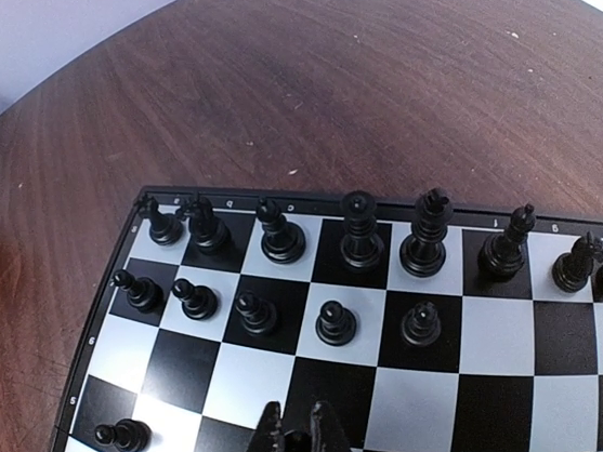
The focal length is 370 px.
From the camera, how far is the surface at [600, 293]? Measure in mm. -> It's 123 mm away.
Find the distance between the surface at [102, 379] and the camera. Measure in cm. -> That's 14.1 cm.
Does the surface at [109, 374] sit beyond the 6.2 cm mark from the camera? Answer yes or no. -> yes
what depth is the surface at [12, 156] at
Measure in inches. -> Depth: 11.3 in.
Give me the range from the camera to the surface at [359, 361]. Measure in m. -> Maybe 0.131 m.
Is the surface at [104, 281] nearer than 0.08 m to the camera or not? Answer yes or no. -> no
